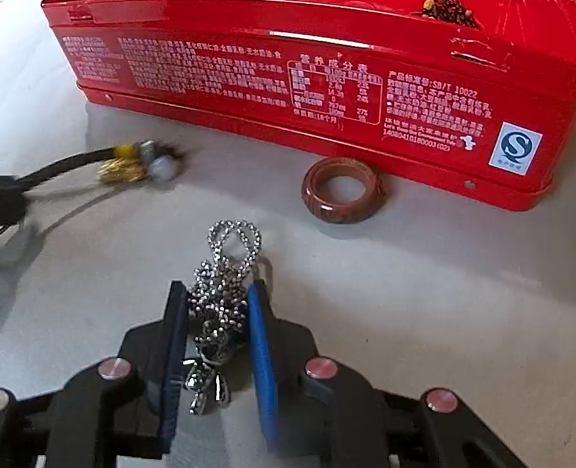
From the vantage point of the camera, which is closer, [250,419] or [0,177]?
[250,419]

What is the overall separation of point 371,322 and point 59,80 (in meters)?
0.238

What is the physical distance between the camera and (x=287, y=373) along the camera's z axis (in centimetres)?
8.3

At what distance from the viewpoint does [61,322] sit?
124 mm

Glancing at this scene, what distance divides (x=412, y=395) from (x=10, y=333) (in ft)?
0.466

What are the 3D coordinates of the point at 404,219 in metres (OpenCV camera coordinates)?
(0.042, -0.005, 0.138)

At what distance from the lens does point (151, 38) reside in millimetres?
141

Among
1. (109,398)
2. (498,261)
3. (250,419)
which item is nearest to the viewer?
(109,398)

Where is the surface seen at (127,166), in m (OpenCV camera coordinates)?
(-0.067, -0.028, 0.155)

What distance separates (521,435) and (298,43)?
142 mm

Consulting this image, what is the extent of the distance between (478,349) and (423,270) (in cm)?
3.2

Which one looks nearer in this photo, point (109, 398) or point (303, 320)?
point (109, 398)

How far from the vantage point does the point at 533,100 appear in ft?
0.322

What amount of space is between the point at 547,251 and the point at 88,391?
149mm

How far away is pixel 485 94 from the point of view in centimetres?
10.5

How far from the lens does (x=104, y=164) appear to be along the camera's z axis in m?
0.165

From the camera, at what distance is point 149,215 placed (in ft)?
0.488

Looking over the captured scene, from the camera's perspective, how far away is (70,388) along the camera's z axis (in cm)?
6.7

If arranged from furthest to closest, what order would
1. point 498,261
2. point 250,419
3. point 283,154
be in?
point 283,154 → point 498,261 → point 250,419

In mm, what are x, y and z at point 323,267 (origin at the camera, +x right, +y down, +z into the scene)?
(12, 11, 131)

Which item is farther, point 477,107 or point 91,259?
point 91,259

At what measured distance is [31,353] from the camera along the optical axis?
0.117 metres

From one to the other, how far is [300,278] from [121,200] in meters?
0.082
